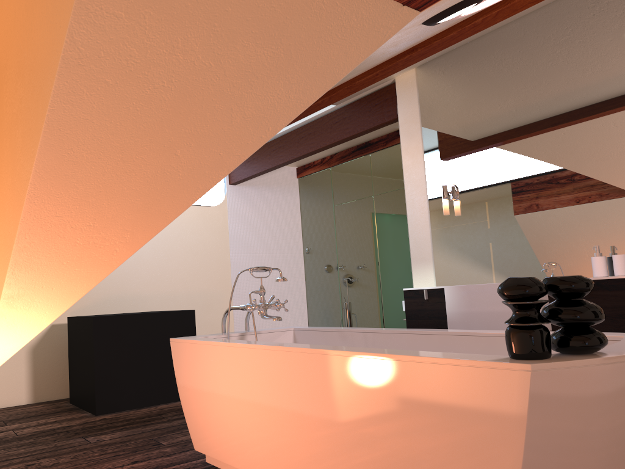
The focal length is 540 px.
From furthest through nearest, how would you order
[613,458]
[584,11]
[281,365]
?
[584,11]
[281,365]
[613,458]

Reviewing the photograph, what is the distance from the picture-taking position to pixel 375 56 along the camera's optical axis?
8.18ft

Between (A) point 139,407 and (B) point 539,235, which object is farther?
(A) point 139,407

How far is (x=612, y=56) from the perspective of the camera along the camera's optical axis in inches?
118

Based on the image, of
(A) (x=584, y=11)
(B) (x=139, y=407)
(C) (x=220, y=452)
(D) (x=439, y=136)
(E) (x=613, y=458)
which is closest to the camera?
(E) (x=613, y=458)

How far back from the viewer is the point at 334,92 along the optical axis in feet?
10.7

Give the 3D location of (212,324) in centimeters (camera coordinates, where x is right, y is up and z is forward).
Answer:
(-113, -77, 610)

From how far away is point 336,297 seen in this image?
254 inches

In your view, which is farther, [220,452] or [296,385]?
[220,452]

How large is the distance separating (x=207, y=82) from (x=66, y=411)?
13.0 feet

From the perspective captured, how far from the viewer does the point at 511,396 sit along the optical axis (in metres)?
1.30

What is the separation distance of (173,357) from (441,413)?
5.83 feet

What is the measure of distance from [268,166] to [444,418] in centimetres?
459

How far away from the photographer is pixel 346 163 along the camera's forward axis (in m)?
6.33

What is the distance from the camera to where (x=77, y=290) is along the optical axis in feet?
6.25

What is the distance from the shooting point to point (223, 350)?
243 cm

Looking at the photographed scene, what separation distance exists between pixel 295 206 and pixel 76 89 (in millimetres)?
5773

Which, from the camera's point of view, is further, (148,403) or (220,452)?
(148,403)

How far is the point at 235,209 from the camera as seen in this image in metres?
6.44

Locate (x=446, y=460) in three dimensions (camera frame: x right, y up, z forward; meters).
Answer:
(0.37, -0.56, 1.48)

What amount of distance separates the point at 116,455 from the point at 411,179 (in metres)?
2.76

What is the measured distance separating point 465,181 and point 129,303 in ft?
11.8

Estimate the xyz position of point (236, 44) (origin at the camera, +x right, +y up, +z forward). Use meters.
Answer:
(-0.18, 0.50, 1.29)
